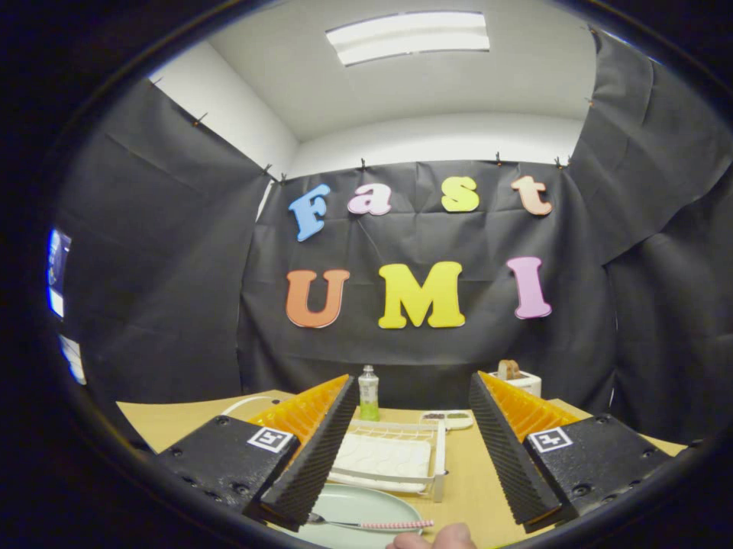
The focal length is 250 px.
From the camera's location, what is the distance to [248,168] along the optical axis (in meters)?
1.24

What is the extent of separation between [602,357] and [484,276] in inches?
27.09

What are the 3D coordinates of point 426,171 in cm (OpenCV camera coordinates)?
(29.6, -64.5, 119.3)

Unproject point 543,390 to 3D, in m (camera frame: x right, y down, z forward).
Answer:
(0.667, 0.532, 0.676)

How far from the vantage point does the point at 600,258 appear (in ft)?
2.35

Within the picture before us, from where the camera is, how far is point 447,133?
1.55m

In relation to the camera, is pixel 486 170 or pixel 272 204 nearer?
pixel 486 170

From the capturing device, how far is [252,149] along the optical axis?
152.7cm

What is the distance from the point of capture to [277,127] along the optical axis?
5.884ft

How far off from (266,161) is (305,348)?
165.2 cm

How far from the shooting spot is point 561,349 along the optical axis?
0.70 meters

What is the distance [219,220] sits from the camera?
1048 millimetres

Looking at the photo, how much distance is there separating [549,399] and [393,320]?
0.76 metres

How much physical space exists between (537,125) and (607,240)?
1574 mm

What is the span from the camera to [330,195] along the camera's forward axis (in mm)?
1273

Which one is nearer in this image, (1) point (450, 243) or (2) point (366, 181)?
(1) point (450, 243)

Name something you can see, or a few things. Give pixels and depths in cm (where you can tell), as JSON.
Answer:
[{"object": "white dish rack", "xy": [388, 457], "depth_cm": 33.9}, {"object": "tabletop", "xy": [467, 481]}, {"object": "plate", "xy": [356, 513]}]
